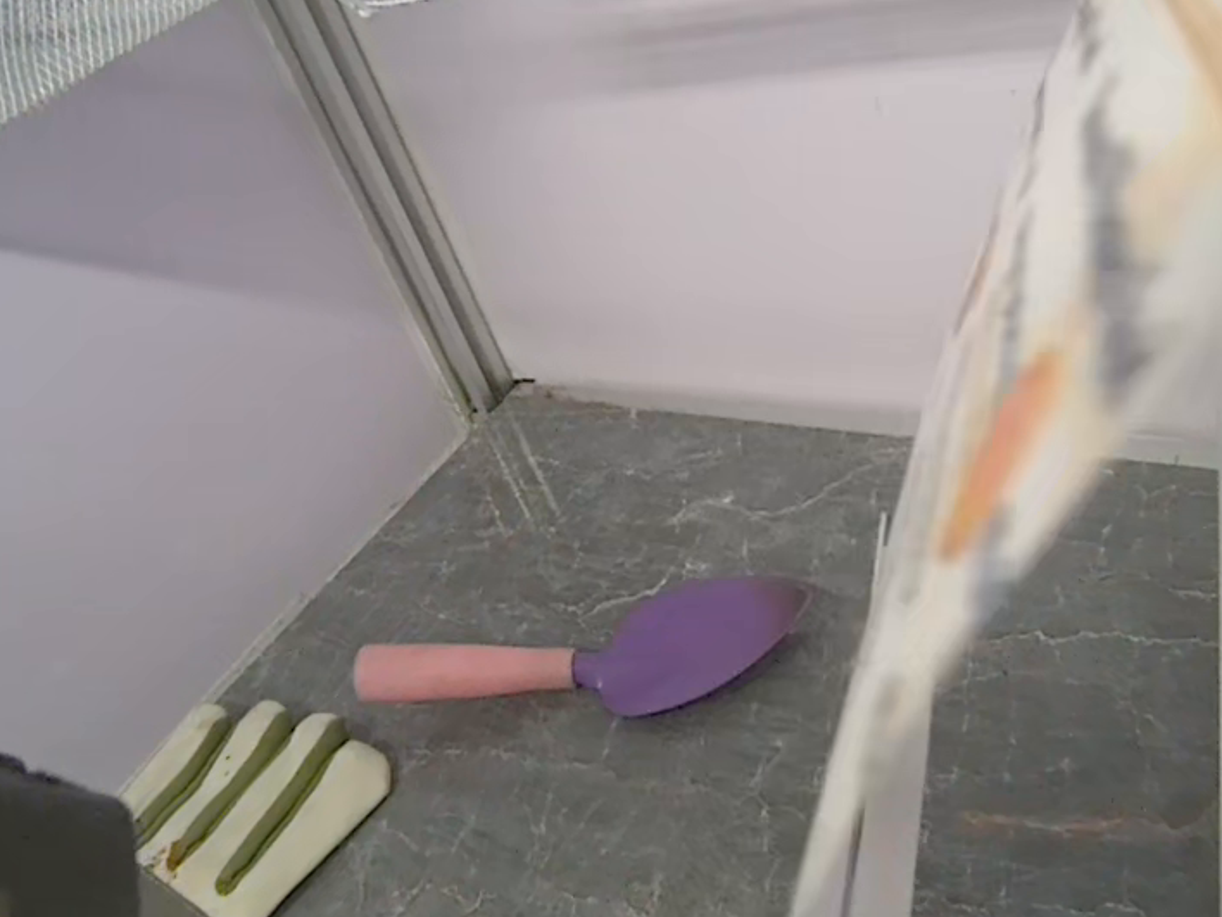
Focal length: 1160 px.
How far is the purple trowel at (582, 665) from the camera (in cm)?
53.1
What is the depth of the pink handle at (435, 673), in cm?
53.7
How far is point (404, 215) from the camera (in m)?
0.72
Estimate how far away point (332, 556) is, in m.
0.72
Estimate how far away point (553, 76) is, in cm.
61.8
